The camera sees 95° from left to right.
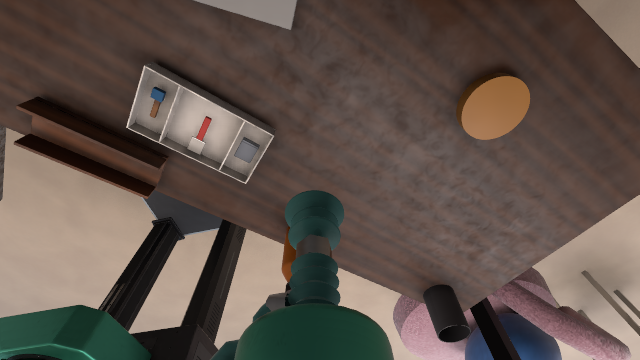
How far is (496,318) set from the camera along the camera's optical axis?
43.58 inches

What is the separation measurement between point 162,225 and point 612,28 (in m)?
2.080

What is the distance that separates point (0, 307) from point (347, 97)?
3068 mm

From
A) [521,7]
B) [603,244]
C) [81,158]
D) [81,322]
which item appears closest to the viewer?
[521,7]

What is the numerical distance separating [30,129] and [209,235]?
1291 millimetres

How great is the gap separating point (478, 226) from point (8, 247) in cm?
257.7

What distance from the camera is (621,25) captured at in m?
1.188

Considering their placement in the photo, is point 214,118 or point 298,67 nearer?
point 298,67

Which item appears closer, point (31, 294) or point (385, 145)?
point (385, 145)

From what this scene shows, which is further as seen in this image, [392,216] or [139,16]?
[392,216]

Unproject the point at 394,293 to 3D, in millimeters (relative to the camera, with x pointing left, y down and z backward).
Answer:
(-535, 815, -2121)

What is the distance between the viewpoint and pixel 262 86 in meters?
0.537

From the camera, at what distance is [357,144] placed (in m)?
0.604

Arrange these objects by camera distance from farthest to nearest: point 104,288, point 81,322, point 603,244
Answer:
point 104,288 → point 603,244 → point 81,322

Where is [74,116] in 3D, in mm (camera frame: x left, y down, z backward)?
(459, -119, -552)

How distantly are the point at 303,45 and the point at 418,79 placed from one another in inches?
8.41

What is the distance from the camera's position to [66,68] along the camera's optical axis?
51.6 cm

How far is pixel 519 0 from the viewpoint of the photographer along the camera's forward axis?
18.44 inches

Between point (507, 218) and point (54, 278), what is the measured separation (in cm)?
263.7

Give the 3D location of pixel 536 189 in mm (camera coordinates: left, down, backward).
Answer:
(-492, 22, -672)

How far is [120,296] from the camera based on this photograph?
3.430ft

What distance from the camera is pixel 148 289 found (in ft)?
3.834

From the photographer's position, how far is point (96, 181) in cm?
156.6
